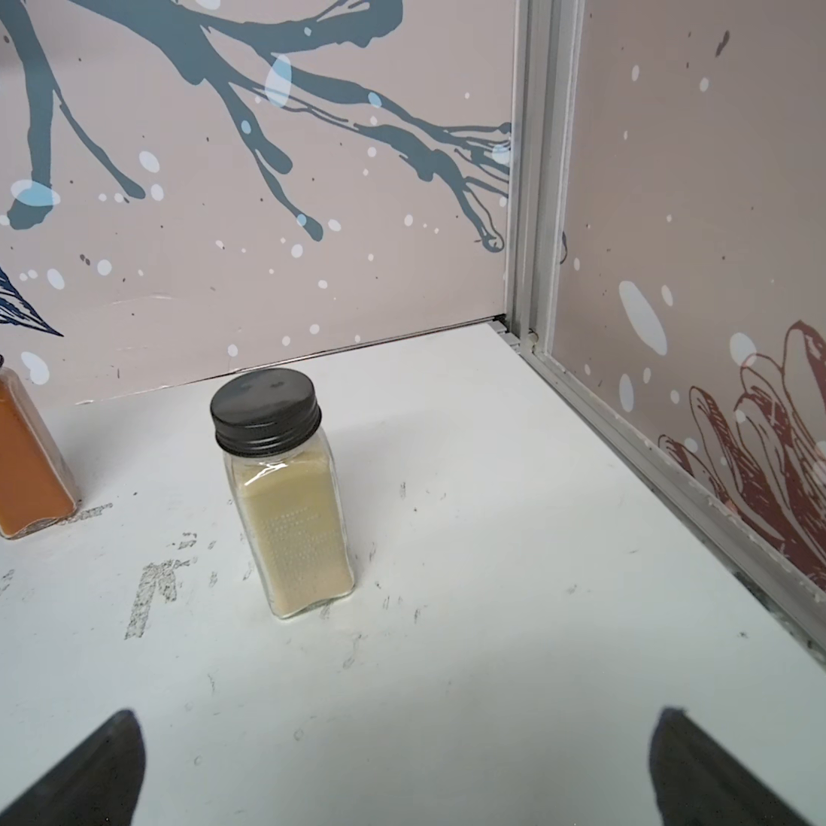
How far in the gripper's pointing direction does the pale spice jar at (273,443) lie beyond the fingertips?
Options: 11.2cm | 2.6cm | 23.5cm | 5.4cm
11.2cm
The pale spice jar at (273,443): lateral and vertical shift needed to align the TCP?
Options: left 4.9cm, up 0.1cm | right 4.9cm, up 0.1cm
left 4.9cm, up 0.1cm
